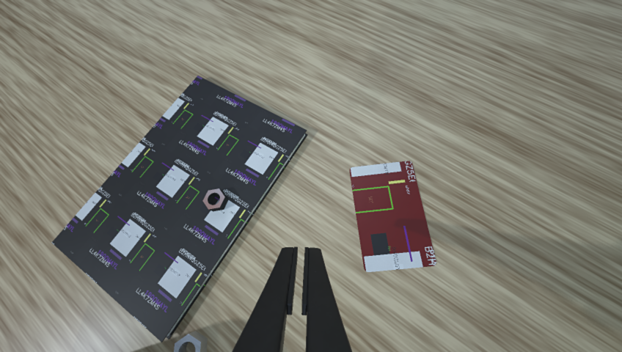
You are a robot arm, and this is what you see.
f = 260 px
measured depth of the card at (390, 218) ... 20.7 cm.
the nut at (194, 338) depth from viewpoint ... 18.2 cm.
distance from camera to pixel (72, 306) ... 20.8 cm.
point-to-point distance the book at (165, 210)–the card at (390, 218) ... 18.8 cm.
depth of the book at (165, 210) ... 21.9 cm.
